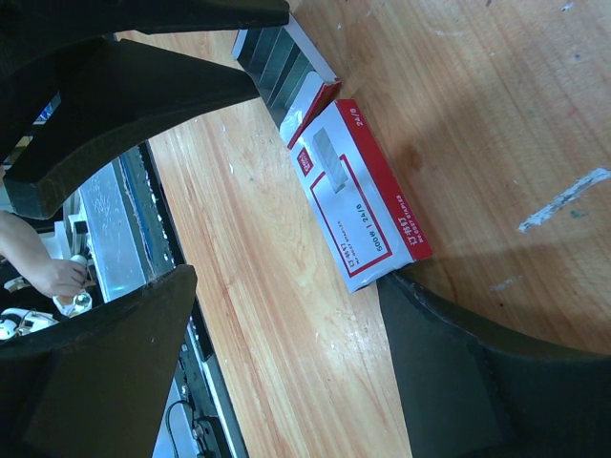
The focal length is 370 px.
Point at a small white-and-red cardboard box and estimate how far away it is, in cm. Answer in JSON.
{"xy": [372, 231], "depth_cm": 13.7}
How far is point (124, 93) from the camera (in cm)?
15.4
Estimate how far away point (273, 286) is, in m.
0.226
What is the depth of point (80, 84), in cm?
14.9
